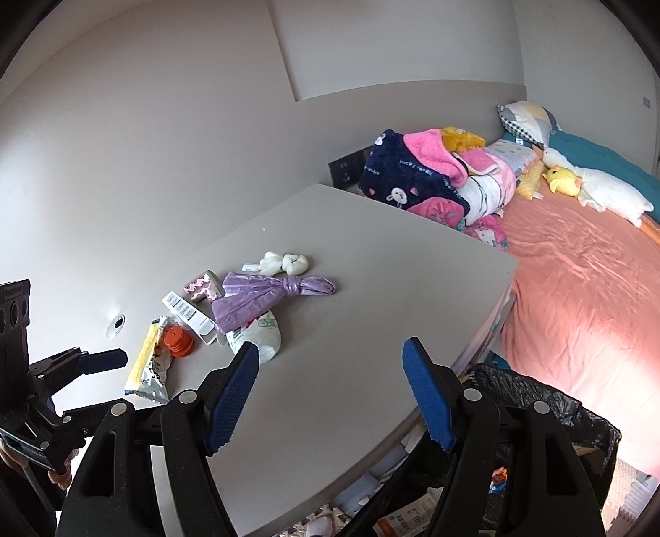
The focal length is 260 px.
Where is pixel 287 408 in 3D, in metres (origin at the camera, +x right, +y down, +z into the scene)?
(-0.044, 0.143, 0.236)

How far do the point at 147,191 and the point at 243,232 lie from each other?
0.228 meters

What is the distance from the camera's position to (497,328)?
553 mm

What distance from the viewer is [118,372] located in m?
0.308

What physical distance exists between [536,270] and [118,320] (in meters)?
1.107

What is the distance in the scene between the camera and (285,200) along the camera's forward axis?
23.65 inches

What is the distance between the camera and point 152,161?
0.370 metres

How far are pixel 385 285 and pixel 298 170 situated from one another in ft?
1.288

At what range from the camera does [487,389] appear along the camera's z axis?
0.954 feet

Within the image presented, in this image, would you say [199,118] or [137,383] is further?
[199,118]

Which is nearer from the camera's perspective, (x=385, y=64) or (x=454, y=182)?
(x=454, y=182)

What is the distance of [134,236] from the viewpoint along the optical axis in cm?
40.2

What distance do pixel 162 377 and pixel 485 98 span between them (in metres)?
1.725

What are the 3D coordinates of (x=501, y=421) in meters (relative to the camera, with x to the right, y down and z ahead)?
(0.059, 0.052, 0.063)

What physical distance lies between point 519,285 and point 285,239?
660 mm

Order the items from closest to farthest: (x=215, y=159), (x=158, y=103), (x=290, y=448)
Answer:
(x=290, y=448)
(x=158, y=103)
(x=215, y=159)

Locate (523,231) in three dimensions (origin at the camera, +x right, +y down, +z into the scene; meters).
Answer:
(0.691, -0.141, 0.727)

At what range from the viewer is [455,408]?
0.222 ft

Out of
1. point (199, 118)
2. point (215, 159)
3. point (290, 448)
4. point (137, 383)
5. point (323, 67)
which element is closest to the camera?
point (290, 448)

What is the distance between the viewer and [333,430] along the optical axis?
210mm

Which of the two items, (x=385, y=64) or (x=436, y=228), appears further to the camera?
(x=385, y=64)

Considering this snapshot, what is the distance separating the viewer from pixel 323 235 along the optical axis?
45.1 cm

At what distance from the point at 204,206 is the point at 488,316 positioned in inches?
21.08
